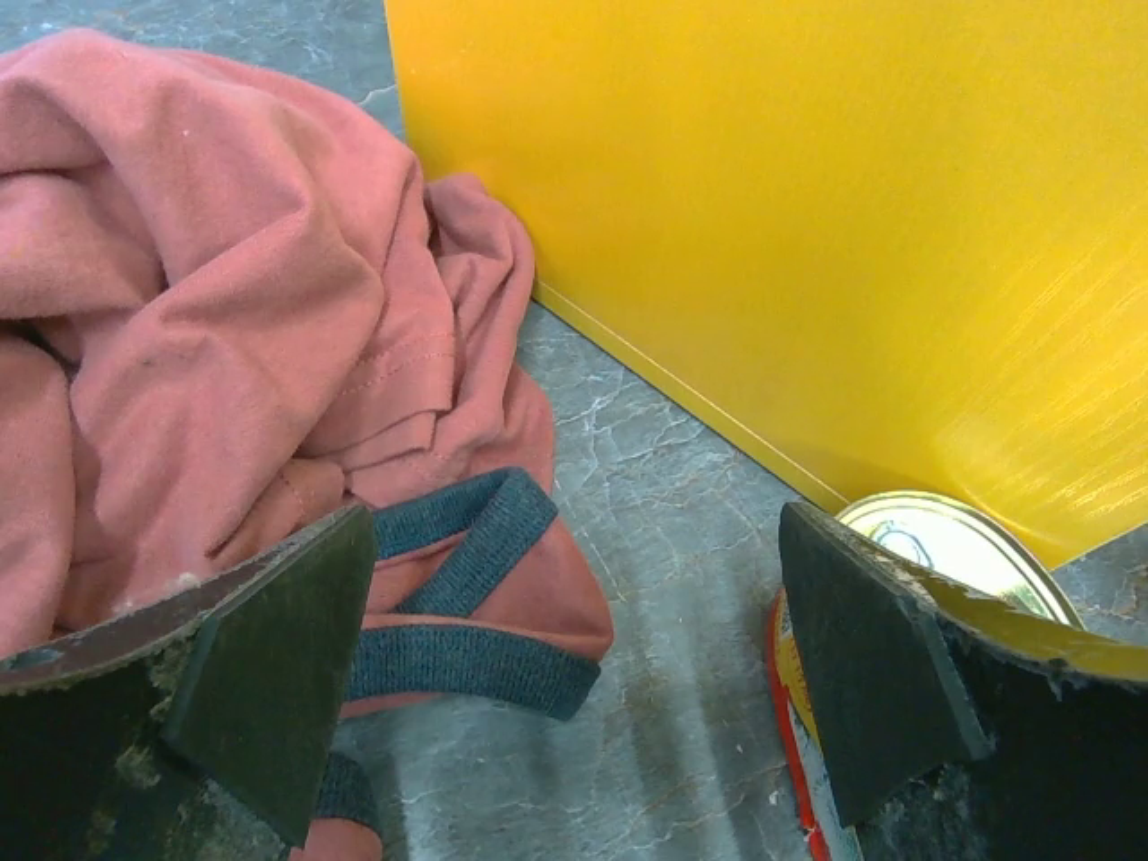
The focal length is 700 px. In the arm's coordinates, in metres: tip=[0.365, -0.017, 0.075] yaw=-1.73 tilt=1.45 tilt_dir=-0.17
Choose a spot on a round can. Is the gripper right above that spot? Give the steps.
Round can: at (930, 530)
Where the gripper would land: (567, 583)
Offset right in the image ≈ 0.093 m
Offset up in the image ≈ 0.009 m
Image right, in the arm's axes = (cos(yaw), sin(yaw)) = (cos(-1.73), sin(-1.73)) = (-0.159, -0.987)
Image up, in the arm's axes = (-sin(yaw), cos(yaw)) = (0.987, -0.159)
Move = offset right × image right + offset up × image up = 0.093 × (-0.159, -0.987) + 0.009 × (0.987, -0.159) = (-0.006, -0.093) m
Goal = tip + move = (0.365, -0.017) + (-0.006, -0.093) = (0.359, -0.110) m
Distance to move = √((-0.006)² + (-0.093)²) = 0.093 m
Lined up (within 0.02 m)? 0.093 ≥ 0.02, so no
